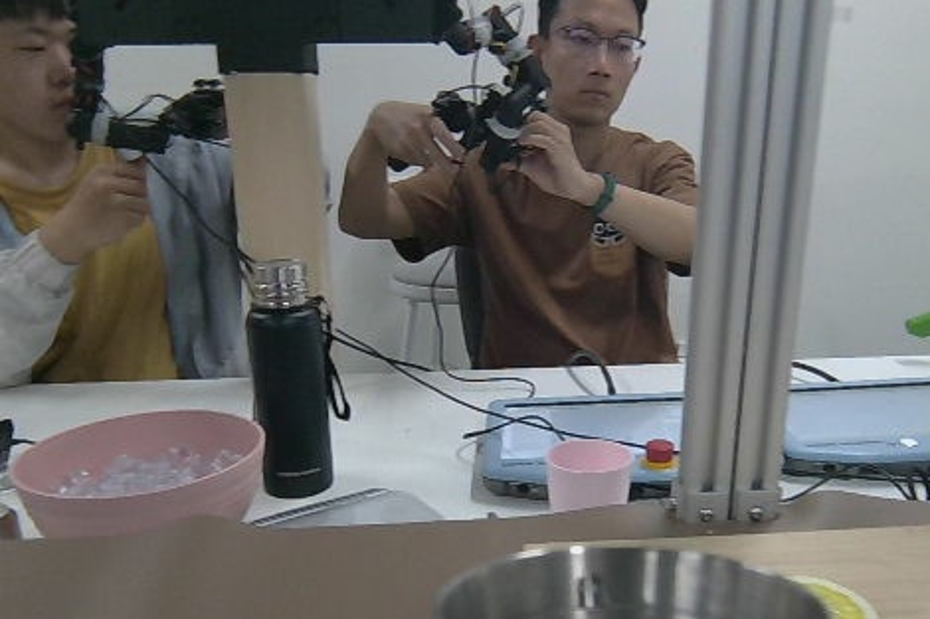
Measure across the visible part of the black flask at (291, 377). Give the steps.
Physical size ≈ 6.5 cm
Endpoints: (254, 382), (325, 374)
Size in the image = sqrt((325 - 254)^2 + (382 - 374)^2) = 71 px
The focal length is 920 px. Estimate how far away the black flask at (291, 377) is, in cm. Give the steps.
Distance from the camera = focal length * physical size / size in the image = 920 * 6.5 / 71 = 84.2 cm
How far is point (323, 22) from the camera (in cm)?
105.2
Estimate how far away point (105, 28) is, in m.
1.05
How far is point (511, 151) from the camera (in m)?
1.23
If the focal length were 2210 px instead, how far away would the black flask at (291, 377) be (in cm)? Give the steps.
Distance from the camera = focal length * physical size / size in the image = 2210 * 6.5 / 71 = 202.3 cm
